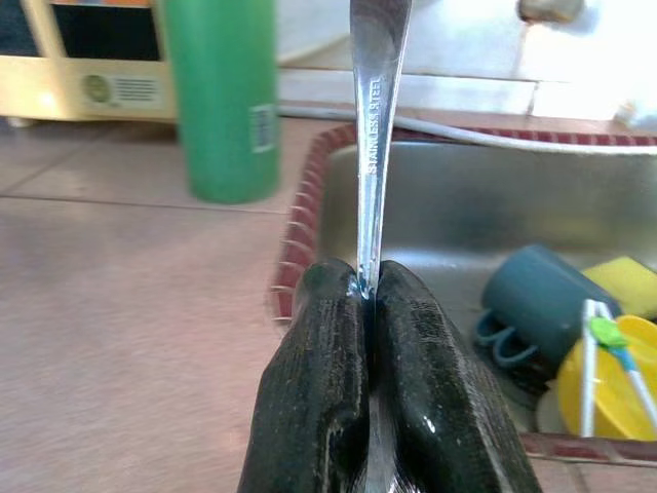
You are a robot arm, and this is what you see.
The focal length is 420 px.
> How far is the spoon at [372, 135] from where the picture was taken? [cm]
9.1
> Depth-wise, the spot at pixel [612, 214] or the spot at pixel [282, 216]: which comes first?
spot at pixel [282, 216]
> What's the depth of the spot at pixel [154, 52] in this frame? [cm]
28.1
